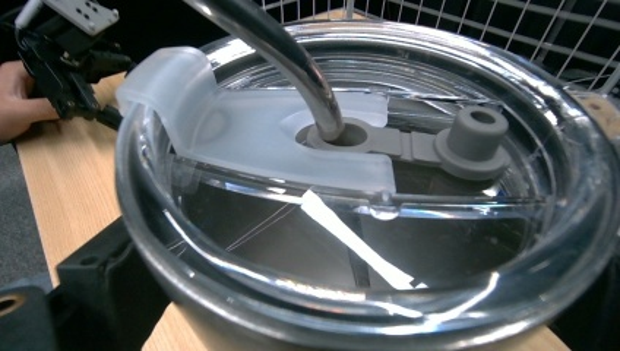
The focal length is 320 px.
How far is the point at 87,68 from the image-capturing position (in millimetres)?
358

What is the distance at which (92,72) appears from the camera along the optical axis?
0.369 metres

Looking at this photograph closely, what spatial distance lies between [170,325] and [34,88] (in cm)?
33.2

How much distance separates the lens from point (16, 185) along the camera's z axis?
1220 millimetres

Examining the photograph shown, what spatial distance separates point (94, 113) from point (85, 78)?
5.0 centimetres

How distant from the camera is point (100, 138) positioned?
0.378 m

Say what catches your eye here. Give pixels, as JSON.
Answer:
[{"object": "metal straw", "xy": [285, 59]}, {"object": "clear lid", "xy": [351, 182]}]

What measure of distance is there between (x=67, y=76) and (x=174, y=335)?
0.292m

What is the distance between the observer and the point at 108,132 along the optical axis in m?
0.385

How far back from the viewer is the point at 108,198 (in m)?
0.313

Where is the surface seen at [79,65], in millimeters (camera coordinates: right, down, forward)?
(-251, -120, 345)

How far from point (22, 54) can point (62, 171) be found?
124 mm

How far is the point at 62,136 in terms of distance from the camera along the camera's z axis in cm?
37.9

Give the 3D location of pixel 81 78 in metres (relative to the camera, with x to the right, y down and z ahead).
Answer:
(-0.250, -0.106, 0.346)

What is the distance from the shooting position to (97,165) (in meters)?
0.345
